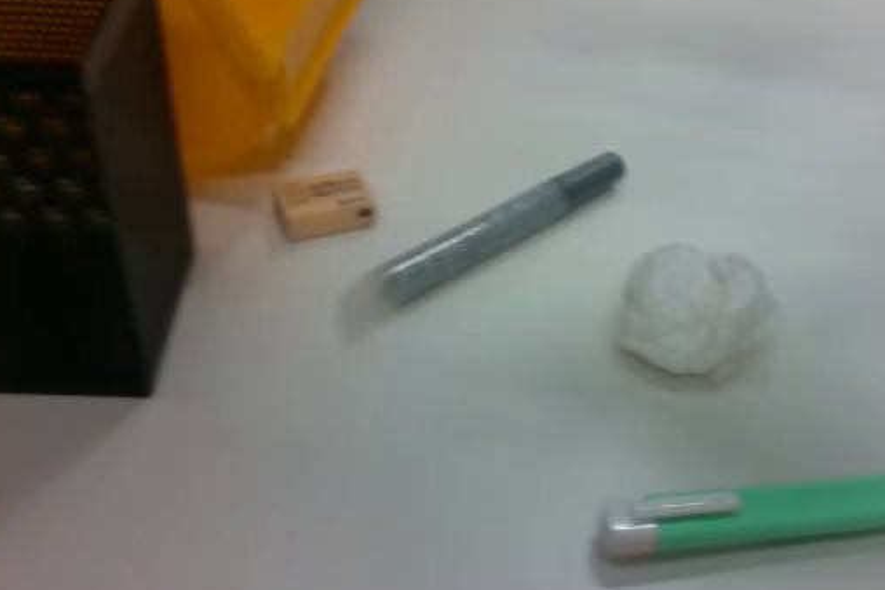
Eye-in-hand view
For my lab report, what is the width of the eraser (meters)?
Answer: 0.023
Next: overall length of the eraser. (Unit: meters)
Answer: 0.033
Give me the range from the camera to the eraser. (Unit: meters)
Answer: 0.366
